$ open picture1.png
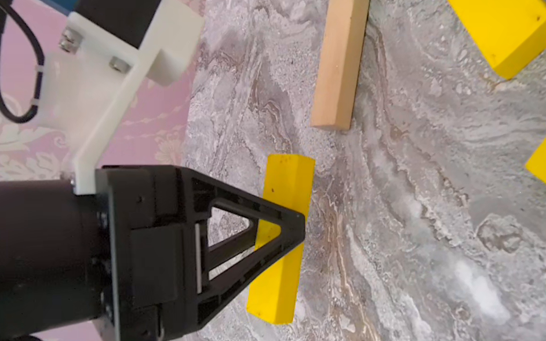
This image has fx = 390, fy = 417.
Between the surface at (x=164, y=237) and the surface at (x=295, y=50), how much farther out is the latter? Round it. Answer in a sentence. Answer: The extra depth of the surface at (x=295, y=50) over the surface at (x=164, y=237) is 19 centimeters.
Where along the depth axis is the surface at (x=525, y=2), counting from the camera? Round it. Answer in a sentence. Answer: In camera coordinates, the surface at (x=525, y=2) has a depth of 16 centimeters.
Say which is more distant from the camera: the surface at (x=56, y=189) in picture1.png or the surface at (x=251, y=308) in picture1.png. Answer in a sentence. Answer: For the surface at (x=56, y=189) in picture1.png versus the surface at (x=251, y=308) in picture1.png, the deeper object is the surface at (x=251, y=308) in picture1.png.
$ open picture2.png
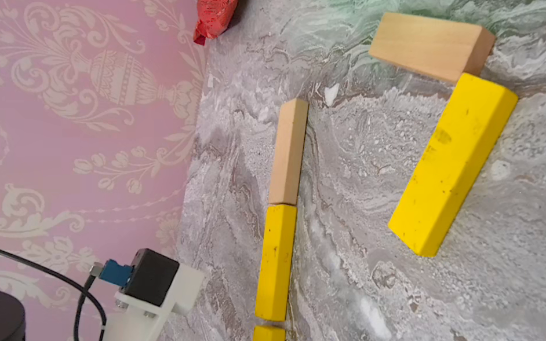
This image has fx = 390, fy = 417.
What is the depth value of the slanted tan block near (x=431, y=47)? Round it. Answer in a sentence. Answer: The estimated depth of the slanted tan block near (x=431, y=47) from the camera is 22 centimeters.
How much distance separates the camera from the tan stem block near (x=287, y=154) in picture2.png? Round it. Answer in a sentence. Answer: From where the picture was taken, the tan stem block near (x=287, y=154) in picture2.png is about 35 centimeters away.
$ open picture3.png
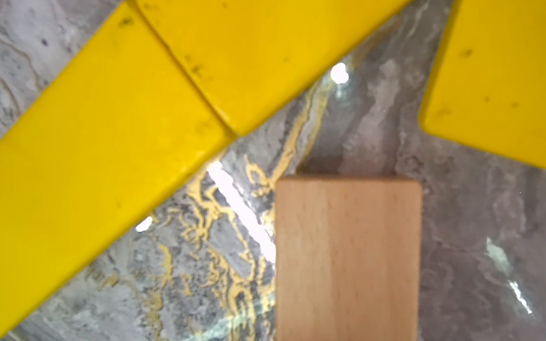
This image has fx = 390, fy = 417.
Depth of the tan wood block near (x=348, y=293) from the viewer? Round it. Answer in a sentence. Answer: The tan wood block near (x=348, y=293) sits 8 centimeters from the camera.
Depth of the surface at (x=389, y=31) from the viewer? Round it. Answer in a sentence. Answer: The distance between the camera and the surface at (x=389, y=31) comes out to 8 centimeters.
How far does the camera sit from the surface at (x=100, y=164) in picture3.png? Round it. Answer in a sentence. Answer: The distance from the camera to the surface at (x=100, y=164) in picture3.png is 9 centimeters.
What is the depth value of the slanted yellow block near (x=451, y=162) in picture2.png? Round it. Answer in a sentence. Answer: The slanted yellow block near (x=451, y=162) in picture2.png has a depth from the camera of 19 centimeters.
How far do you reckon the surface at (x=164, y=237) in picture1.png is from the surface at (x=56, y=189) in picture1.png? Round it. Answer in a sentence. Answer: Taking depth into account, the surface at (x=164, y=237) in picture1.png and the surface at (x=56, y=189) in picture1.png are 5 centimeters apart.
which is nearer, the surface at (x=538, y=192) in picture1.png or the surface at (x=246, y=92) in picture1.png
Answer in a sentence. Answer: Between the surface at (x=246, y=92) in picture1.png and the surface at (x=538, y=192) in picture1.png, the nearer to the camera turns out to be the surface at (x=538, y=192) in picture1.png.
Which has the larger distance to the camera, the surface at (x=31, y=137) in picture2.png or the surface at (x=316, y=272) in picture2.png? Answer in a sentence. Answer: Ranking the surface at (x=31, y=137) in picture2.png and the surface at (x=316, y=272) in picture2.png by depth, the farther comes out as the surface at (x=31, y=137) in picture2.png.
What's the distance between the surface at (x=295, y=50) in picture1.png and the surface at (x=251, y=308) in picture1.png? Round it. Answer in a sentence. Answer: The distance separating the surface at (x=295, y=50) in picture1.png and the surface at (x=251, y=308) in picture1.png is roughly 21 centimeters.
